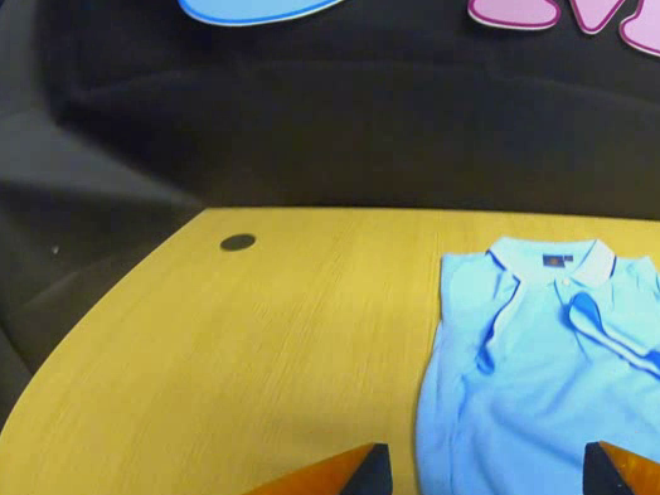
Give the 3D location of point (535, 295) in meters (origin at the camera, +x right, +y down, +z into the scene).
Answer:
(0.204, 0.055, 0.362)

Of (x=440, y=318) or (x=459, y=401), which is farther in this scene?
(x=440, y=318)

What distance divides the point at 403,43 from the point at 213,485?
0.54 m

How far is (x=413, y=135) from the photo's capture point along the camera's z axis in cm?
53.8

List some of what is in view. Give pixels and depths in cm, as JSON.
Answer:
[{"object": "blue shirt", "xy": [557, 401], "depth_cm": 24.0}, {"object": "tabletop", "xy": [229, 363], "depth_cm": 34.6}]

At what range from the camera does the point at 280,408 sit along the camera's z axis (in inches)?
11.43

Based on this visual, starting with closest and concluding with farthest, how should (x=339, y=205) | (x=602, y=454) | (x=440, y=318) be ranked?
(x=602, y=454), (x=440, y=318), (x=339, y=205)

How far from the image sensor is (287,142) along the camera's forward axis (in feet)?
1.94

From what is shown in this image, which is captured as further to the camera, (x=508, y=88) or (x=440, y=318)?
(x=508, y=88)

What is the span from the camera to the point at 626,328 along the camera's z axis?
28.4 centimetres

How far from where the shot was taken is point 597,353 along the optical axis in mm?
270

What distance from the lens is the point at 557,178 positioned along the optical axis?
20.36 inches

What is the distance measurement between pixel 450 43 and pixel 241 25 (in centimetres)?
28.1

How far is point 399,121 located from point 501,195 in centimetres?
20.3

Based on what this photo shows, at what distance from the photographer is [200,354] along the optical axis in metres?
0.36

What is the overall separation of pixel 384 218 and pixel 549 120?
0.29 meters

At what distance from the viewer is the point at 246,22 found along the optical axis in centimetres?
45.4

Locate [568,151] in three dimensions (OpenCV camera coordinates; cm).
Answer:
(32.6, -16.4, 48.4)
